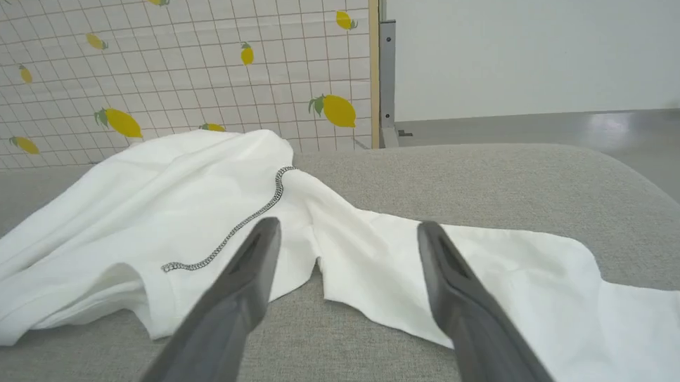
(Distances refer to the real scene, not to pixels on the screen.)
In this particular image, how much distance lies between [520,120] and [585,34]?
29.1 centimetres

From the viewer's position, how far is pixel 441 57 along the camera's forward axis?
975 millimetres

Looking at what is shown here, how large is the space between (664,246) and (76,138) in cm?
125.6

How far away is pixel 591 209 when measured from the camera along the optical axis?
12.29 inches

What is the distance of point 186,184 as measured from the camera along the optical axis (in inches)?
13.14

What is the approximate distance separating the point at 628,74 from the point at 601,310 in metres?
1.097

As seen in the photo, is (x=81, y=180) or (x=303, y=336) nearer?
(x=303, y=336)

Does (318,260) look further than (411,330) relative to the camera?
Yes

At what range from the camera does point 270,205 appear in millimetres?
325

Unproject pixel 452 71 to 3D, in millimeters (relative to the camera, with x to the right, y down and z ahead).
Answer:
(324, -342, 999)

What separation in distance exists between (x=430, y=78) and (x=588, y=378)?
3.084 feet

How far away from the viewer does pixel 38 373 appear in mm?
207

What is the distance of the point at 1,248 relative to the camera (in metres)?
0.273

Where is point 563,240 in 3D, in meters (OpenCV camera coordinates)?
(0.168, 0.037, 0.258)

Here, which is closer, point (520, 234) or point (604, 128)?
point (520, 234)

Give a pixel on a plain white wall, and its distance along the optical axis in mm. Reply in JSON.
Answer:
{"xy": [555, 30], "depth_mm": 924}

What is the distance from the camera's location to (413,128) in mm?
1147

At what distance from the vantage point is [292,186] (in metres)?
0.321
